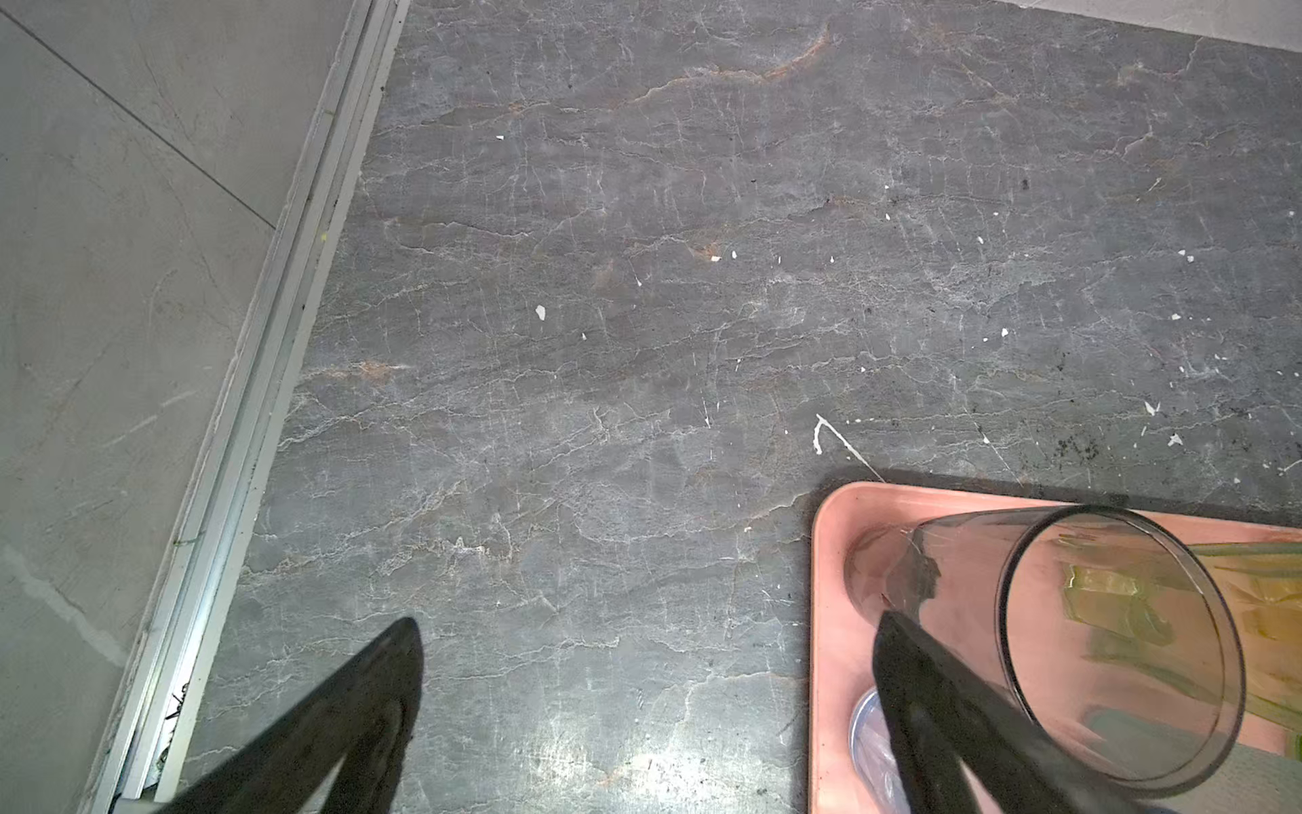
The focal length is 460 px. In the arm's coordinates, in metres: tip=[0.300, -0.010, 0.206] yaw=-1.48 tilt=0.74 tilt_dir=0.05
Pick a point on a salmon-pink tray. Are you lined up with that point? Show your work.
Salmon-pink tray: at (861, 507)
Where the gripper would land if lowered vertically: (634, 568)
Error right in the picture ≈ 0.146 m
Error up in the picture ≈ 0.034 m
Picture right, in the arm's axes = (cos(yaw), sin(yaw)) = (cos(-1.48), sin(-1.48)) = (0.091, -0.996)
Picture up, in the arm's axes = (-sin(yaw), cos(yaw)) = (0.996, 0.091)
Move = error right * picture right + error up * picture up = 0.146 * (0.091, -0.996) + 0.034 * (0.996, 0.091) = (0.047, -0.142) m
New position = tip + move = (0.300, -0.010) + (0.047, -0.142) = (0.347, -0.152) m
Distance to move = sqrt(0.047^2 + (-0.142)^2) = 0.150 m
Lined up (within 0.02 m)? 0.150 >= 0.02, so no
